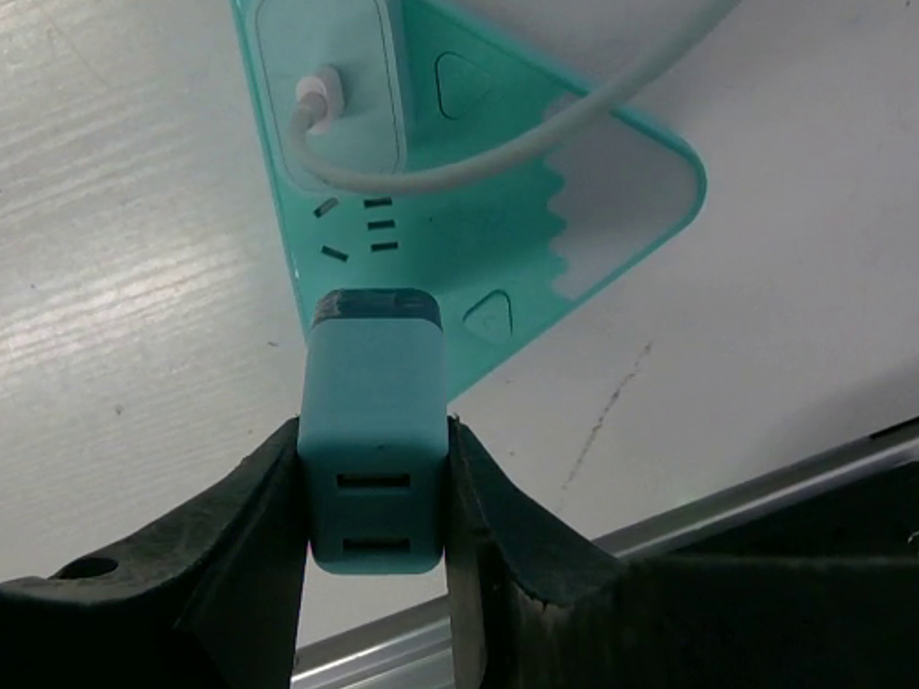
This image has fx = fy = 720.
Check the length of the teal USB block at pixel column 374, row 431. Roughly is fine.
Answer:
About 6 cm
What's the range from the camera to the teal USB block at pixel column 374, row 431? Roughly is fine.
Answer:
About 12 cm
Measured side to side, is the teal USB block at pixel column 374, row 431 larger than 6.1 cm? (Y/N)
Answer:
N
